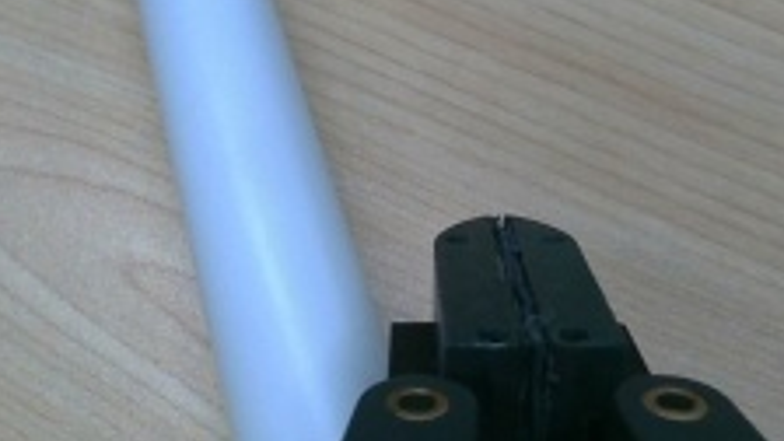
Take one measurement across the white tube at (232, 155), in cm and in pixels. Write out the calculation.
True size ~ 2.5 cm
Edge pixels: (177, 168), (317, 137)
Apparent size = sqrt((317 - 177)**2 + (168 - 137)**2) = 143 px
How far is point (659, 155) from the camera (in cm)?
14.6
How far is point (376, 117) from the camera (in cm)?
14.8
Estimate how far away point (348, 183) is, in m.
0.142
